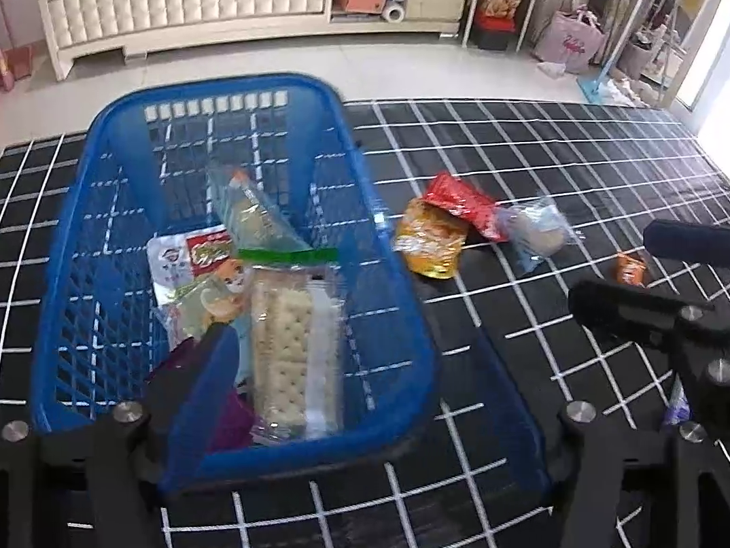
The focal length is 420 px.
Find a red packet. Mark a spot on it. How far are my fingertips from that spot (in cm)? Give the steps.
Where the fingertips would meet: pixel (350, 325), depth ~ 13.1 cm
Red packet: pixel (448, 192), depth ~ 40.0 cm
Ahead = object depth - fingertip depth = 40.0 - 13.1 = 26.9 cm
Right of the fingertips ~ 9.6 cm
Down from the fingertips ~ -5.8 cm
Distance = sqrt(ahead**2 + right**2 + down**2) = sqrt(26.9**2 + 9.6**2 + (-5.8)**2) = 29.1 cm
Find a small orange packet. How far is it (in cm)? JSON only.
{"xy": [430, 238], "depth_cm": 36.0}
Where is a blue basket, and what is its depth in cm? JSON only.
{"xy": [139, 183], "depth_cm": 30.0}
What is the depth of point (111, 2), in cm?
119.1
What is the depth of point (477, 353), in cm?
10.4
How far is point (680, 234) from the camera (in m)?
0.142
